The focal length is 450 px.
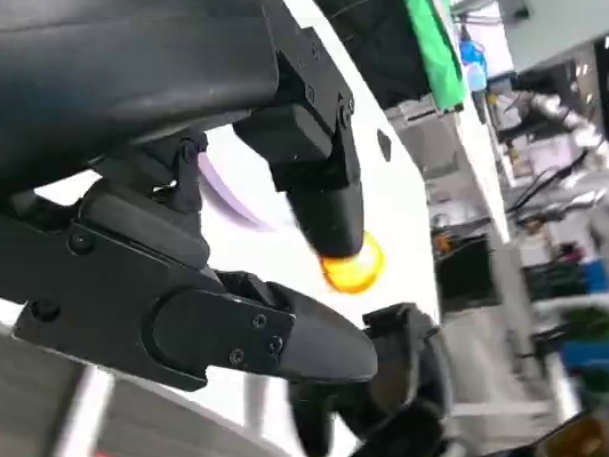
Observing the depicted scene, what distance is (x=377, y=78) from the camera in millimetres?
1054

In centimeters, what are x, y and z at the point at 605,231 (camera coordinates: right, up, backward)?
(292.2, -2.7, -446.5)

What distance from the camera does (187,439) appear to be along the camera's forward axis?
4.135ft

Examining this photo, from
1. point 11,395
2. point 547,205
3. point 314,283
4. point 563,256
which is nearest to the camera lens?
point 314,283

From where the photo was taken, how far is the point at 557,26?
1391 millimetres

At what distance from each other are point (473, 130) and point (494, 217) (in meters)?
0.301

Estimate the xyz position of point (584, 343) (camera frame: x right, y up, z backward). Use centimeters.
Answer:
(278.0, -114.7, -457.3)

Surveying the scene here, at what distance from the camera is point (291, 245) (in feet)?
1.316

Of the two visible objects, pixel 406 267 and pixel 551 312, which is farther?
pixel 551 312

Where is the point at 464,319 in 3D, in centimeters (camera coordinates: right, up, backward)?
(119.2, -68.1, -342.2)

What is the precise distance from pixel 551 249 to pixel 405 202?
15.111 feet

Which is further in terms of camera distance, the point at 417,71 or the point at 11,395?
the point at 417,71

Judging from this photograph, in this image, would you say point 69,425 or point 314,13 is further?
point 69,425

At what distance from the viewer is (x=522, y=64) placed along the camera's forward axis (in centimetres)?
143.3

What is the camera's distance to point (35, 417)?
886mm

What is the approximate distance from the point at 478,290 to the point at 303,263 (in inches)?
99.46

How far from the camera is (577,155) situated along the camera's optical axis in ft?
7.782

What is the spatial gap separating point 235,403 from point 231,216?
131 mm

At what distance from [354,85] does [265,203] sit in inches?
15.28

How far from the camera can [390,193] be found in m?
0.702

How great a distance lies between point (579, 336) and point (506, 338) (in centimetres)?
80.2

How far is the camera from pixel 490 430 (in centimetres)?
329.3

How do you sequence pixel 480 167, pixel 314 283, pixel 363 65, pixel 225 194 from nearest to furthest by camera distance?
pixel 225 194, pixel 314 283, pixel 363 65, pixel 480 167
